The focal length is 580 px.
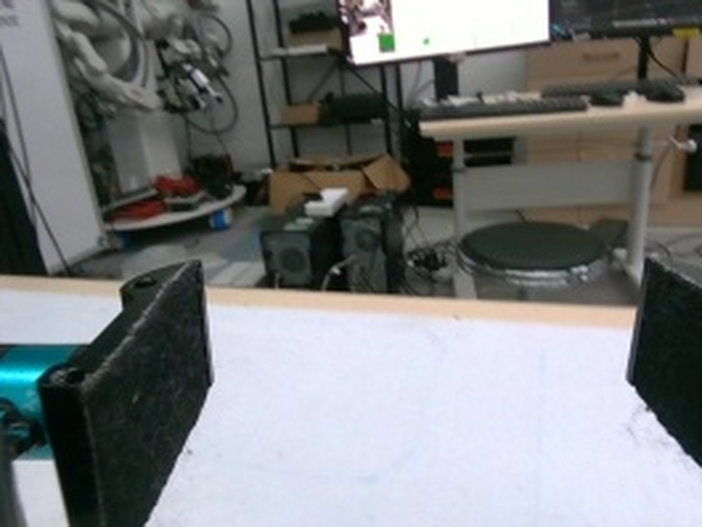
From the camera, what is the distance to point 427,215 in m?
3.10

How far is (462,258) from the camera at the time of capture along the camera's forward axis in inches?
50.41

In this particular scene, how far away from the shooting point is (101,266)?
2.74 m

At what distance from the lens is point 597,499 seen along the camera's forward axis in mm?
286

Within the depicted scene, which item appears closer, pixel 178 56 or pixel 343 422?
pixel 343 422

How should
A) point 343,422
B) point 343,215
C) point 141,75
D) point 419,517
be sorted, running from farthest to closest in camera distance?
point 141,75
point 343,215
point 343,422
point 419,517

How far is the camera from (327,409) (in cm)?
38.2

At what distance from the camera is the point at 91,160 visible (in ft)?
9.93

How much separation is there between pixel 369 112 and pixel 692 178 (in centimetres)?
165.1

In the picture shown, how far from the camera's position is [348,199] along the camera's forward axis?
6.759 feet

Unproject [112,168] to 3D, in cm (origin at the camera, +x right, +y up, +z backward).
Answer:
(-130.1, 52.0, -316.5)

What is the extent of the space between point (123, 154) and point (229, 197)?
1.979 feet

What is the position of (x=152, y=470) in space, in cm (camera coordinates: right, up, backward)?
(-2.7, -2.9, -7.9)

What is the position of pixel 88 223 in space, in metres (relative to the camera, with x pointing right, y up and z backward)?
(-1.169, 0.177, -2.582)

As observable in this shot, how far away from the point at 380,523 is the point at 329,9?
11.349 ft

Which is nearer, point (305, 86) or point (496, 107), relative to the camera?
point (496, 107)

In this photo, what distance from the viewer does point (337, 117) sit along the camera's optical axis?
129.28 inches

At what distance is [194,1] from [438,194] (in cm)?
187.4

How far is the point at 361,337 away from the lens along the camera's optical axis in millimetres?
470

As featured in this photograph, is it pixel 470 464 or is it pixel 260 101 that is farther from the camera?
pixel 260 101

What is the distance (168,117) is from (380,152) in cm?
124.1

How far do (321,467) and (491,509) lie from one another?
3.84 inches

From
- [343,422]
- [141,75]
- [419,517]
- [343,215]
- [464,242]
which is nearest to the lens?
[419,517]
